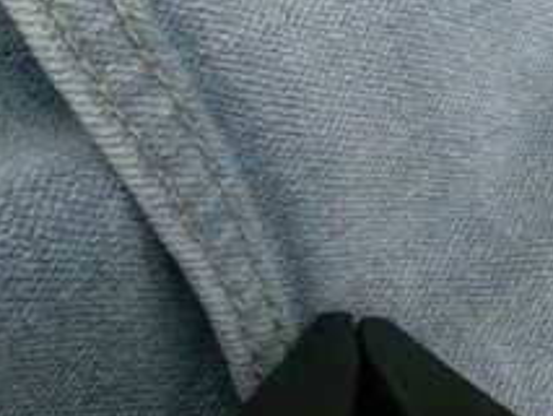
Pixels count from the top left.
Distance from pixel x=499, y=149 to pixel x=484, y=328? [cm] About 3 centimetres apart.
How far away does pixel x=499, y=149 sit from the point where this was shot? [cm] Somewhere near 12 centimetres.
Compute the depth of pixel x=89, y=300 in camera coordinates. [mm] The camera is 99 millimetres from pixel x=89, y=300.
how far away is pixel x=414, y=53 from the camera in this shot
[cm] 12 centimetres, roughly.
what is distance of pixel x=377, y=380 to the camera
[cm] That's 9 centimetres.
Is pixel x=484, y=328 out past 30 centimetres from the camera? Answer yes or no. no
